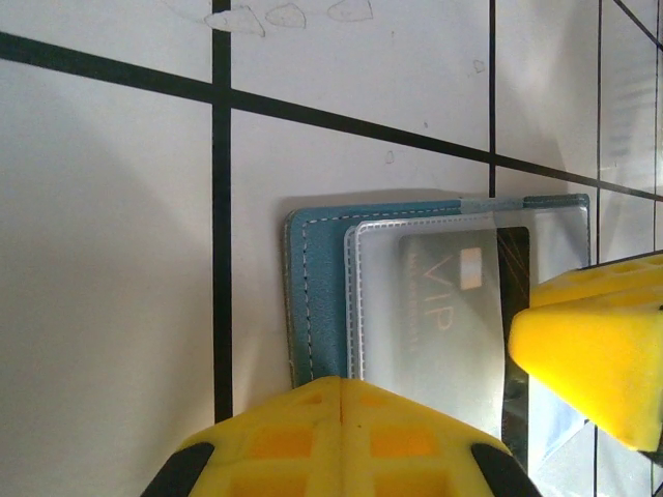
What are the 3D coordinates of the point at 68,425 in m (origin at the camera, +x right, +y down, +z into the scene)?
(-0.042, 0.028, 0.065)

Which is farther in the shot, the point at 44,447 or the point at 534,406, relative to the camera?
the point at 534,406

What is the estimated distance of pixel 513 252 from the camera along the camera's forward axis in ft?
0.435

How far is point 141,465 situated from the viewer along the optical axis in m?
0.072

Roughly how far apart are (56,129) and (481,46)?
5.09 inches

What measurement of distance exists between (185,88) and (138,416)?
6.0cm

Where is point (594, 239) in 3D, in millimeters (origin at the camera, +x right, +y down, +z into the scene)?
(131, -6, 201)

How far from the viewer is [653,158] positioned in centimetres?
26.2

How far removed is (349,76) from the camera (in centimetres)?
10.1

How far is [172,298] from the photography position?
0.247 feet

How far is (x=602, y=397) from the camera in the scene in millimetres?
98

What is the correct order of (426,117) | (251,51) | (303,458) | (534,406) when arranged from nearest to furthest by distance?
(303,458), (251,51), (426,117), (534,406)

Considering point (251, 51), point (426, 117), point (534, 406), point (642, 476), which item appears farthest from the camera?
point (642, 476)

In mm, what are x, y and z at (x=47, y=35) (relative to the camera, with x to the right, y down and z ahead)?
(-44, -33, 63)

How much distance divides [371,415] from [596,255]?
0.600 ft

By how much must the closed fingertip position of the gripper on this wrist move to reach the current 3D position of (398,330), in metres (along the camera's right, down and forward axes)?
(0.016, -0.014, 0.008)

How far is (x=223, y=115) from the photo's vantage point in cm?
8.1

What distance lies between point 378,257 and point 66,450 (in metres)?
0.070

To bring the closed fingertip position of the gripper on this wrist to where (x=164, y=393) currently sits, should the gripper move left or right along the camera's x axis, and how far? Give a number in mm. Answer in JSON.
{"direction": "left", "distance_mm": 32}

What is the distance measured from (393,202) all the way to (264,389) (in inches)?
2.28

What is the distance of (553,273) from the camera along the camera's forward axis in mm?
153

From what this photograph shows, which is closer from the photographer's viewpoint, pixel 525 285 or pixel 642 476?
pixel 525 285

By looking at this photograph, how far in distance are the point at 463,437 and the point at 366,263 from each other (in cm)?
4.2

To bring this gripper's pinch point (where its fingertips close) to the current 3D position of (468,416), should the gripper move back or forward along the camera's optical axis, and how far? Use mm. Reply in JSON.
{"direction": "forward", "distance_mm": 26}

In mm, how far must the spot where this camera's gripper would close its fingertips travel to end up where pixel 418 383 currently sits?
25

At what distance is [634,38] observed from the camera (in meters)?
0.234
